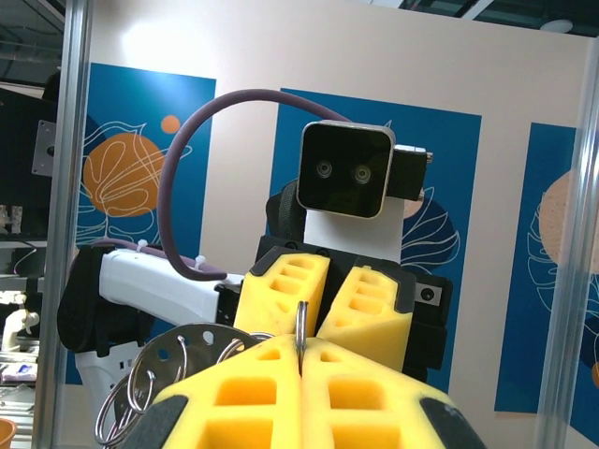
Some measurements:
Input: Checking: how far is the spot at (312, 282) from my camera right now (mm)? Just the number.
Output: 137
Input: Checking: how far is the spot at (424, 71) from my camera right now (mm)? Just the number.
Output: 734
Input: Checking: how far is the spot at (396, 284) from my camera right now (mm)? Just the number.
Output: 143
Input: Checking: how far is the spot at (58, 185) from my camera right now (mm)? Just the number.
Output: 665
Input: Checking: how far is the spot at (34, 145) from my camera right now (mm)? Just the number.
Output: 763
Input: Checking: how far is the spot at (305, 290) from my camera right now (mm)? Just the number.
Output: 130
